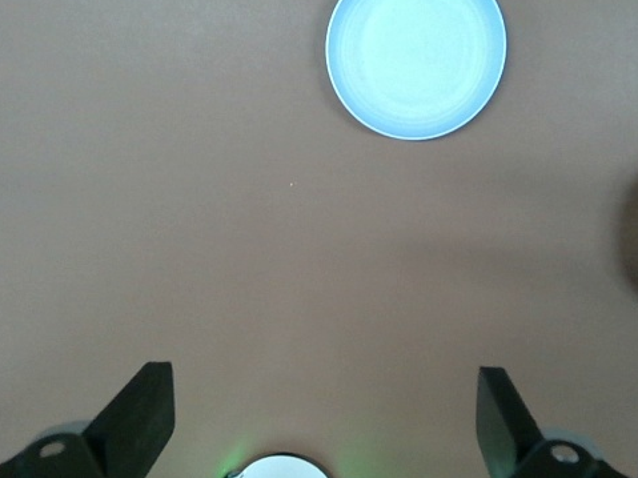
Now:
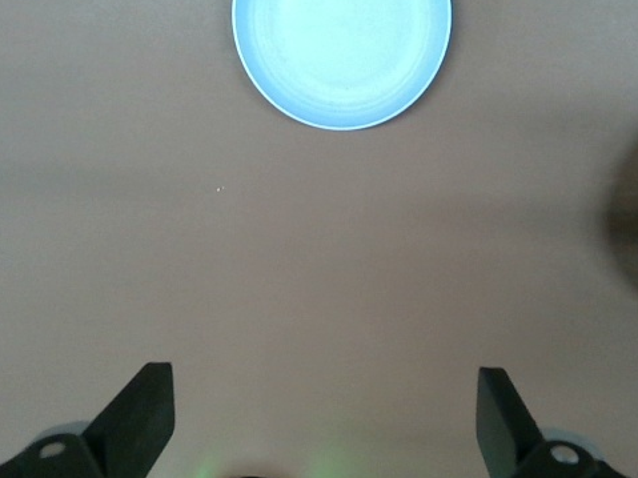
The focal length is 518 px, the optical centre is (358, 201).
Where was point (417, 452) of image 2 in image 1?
[440, 435]
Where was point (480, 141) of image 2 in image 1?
[518, 158]
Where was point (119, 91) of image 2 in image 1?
[216, 93]
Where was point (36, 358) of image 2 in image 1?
[103, 328]
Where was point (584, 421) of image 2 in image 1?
[589, 413]
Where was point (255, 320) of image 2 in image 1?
[308, 303]
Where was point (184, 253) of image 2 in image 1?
[253, 239]
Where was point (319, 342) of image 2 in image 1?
[363, 327]
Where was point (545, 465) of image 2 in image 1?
on the gripper
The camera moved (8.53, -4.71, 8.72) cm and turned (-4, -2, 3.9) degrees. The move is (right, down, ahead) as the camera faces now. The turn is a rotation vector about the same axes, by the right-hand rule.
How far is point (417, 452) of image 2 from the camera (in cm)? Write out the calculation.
In image 1: (440, 435)
Lens distortion: small
Without the rotation = (440, 435) rotated by (4, 2, -3.9) degrees = (470, 388)
Parallax in y = 388 − 452 = -64 px
Pixels from centre = 388 − 201 = 187 px
Depth = (focal length × move down − pixels from centre × move ahead) ÷ parallax = (518 × (-4.71) − 187 × 8.72) ÷ (-64) = (-2439.78 − 1630.64) ÷ (-64) = -4070.42 ÷ (-64) = 63.6 cm
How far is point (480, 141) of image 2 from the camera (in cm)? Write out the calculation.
In image 1: (518, 158)
Lens distortion: small
Without the rotation = (518, 158) rotated by (4, 2, -3.9) degrees = (535, 109)
Parallax in x = 535 − 480 = 55 px
Pixels from centre = 535 − 358 = 177 px
Depth = (focal length × move right − pixels from centre × move ahead) ÷ parallax = (518 × 8.53 − 177 × 8.72) ÷ 55 = (4418.54 − 1543.44) ÷ 55 = 2875.1 ÷ 55 = 52.3 cm
